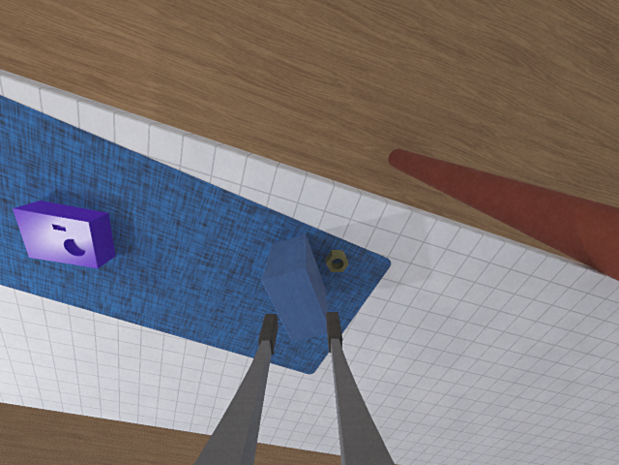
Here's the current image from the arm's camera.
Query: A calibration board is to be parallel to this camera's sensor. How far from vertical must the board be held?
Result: ~65 degrees
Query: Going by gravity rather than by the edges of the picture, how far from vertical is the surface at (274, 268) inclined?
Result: ~0 degrees
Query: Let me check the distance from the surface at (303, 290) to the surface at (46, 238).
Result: ~0.30m
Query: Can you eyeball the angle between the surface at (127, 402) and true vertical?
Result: ~90 degrees
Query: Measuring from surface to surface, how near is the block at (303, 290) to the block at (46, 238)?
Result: ~0.20m
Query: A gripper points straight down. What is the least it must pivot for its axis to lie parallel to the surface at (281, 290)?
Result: ~90 degrees
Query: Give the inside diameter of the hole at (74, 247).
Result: ~0.02m
